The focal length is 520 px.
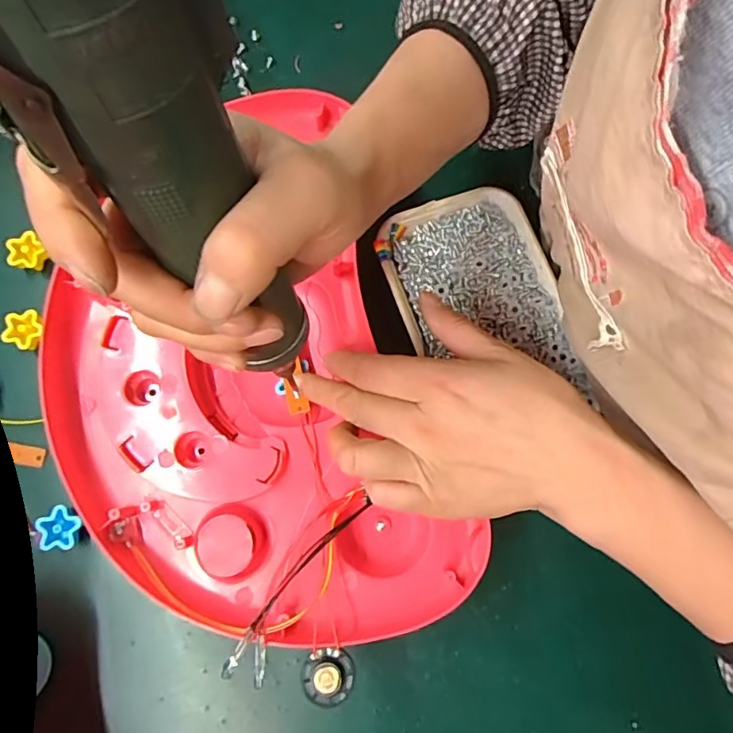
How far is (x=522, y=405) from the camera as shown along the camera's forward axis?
0.832 ft

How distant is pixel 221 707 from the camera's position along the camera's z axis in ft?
1.026

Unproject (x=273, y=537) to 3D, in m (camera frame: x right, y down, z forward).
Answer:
(-0.055, 0.100, 0.307)

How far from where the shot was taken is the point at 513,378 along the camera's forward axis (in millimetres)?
262

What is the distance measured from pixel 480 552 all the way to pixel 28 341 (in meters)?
0.318

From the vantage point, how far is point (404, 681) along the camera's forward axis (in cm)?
31.8

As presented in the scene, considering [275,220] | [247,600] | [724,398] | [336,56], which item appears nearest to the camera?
[275,220]

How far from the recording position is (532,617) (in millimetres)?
329

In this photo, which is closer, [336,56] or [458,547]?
[458,547]

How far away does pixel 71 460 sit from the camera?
0.989ft

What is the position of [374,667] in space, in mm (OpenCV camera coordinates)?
(5, 183, 319)

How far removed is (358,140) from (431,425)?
0.135 meters

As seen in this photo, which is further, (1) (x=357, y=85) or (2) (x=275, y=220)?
(1) (x=357, y=85)

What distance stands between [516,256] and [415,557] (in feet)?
0.690

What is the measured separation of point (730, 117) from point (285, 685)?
0.348 m

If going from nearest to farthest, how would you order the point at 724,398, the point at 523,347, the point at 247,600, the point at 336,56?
the point at 724,398 < the point at 247,600 < the point at 523,347 < the point at 336,56

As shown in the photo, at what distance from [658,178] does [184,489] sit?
281 mm

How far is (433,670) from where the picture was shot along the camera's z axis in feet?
1.051

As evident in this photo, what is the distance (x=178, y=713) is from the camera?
1.023 ft

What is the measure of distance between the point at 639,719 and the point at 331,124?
43.1cm

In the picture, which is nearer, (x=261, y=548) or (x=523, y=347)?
(x=261, y=548)

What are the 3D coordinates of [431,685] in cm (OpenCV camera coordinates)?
(4.0, 19.3, 31.8)

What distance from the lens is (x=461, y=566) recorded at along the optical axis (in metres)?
0.297
